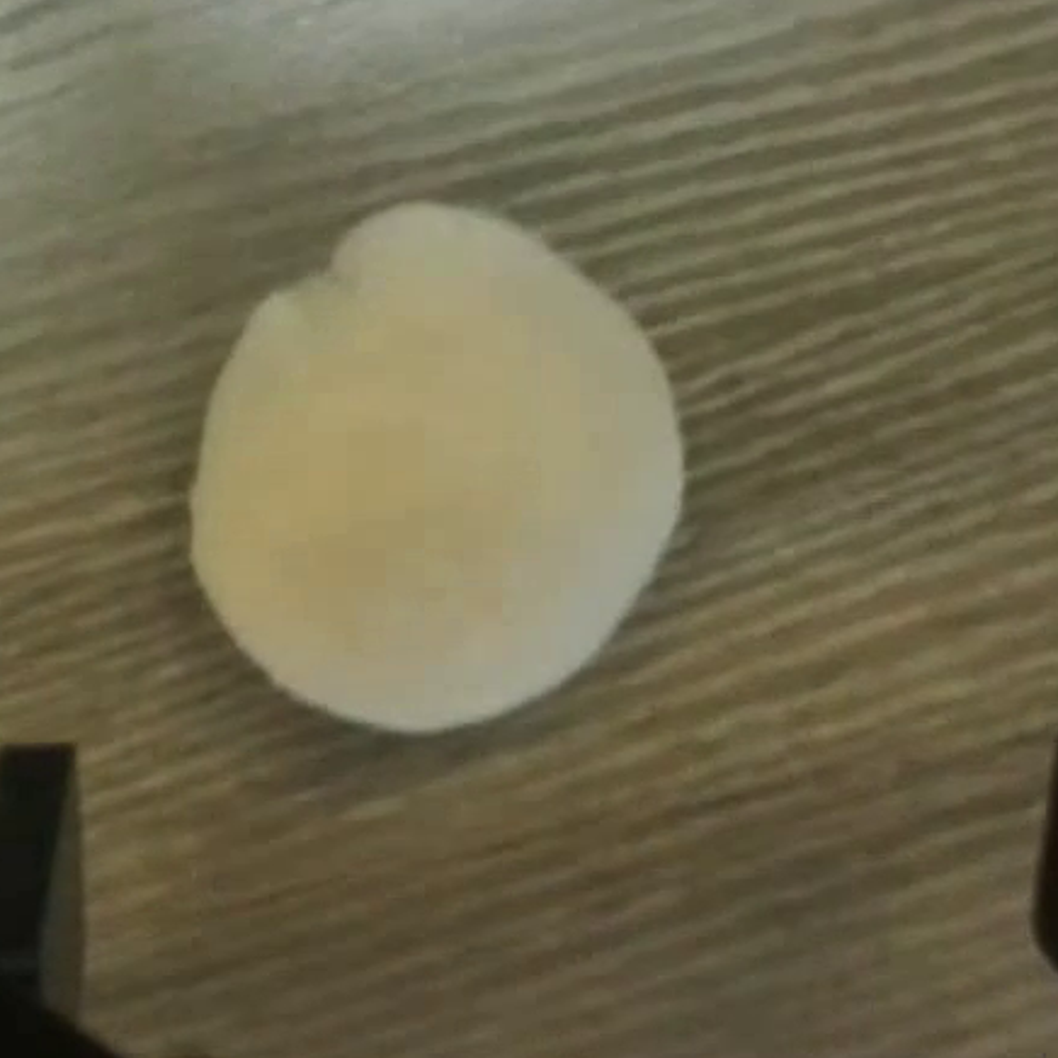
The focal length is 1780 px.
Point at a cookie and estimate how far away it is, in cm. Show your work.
Position in the image: (433, 474)
Edges: (267, 677), (589, 279)
Apparent size = √((589 - 267)² + (677 - 279)²) = 512 px
Real size ≈ 5.9 cm
Distance = focal length × real size / apparent size = 1780 × 5.9 / 512 = 20.5 cm
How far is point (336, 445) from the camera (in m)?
0.205
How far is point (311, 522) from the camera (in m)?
0.206
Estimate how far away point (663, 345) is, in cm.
20.6
